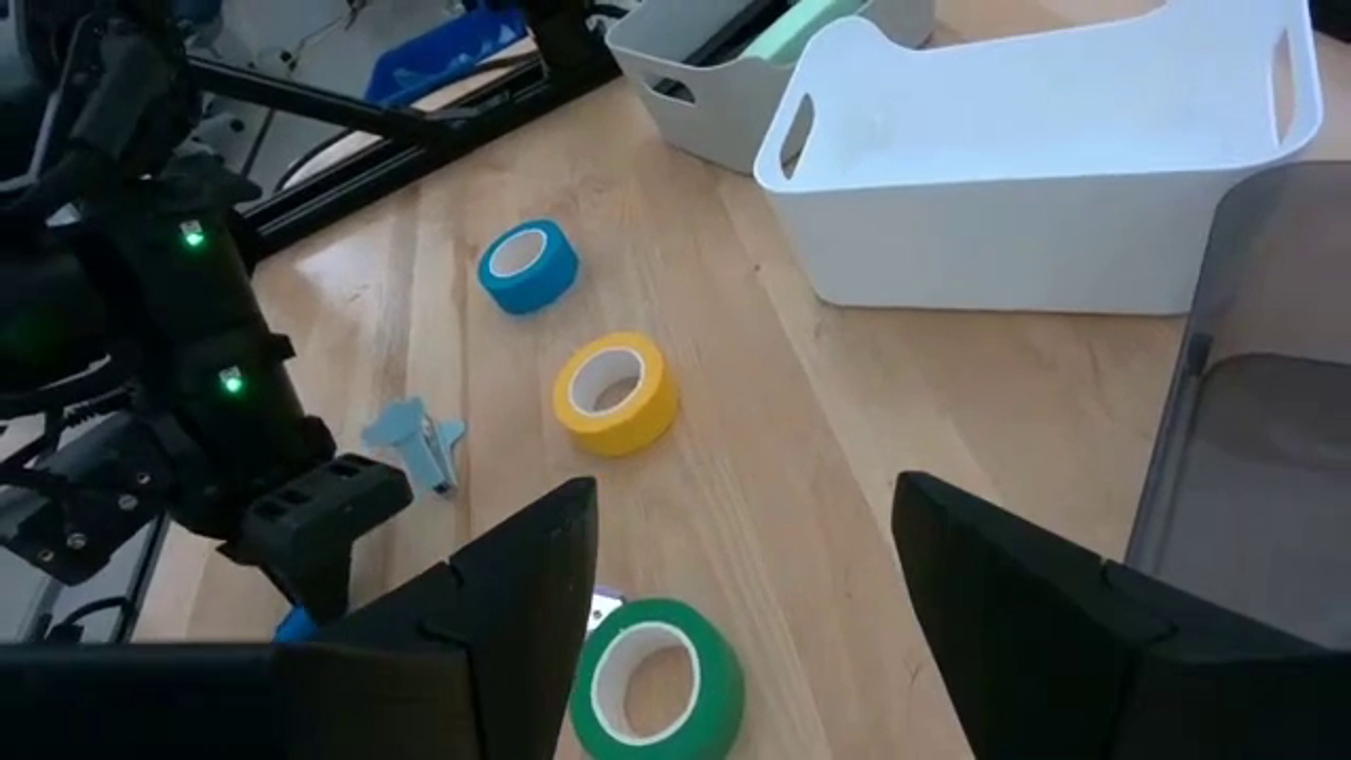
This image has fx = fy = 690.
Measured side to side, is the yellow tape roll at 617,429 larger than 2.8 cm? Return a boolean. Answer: true
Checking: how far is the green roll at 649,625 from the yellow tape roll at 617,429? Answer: 10.0 cm
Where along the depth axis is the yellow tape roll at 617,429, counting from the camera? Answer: 32.8 cm
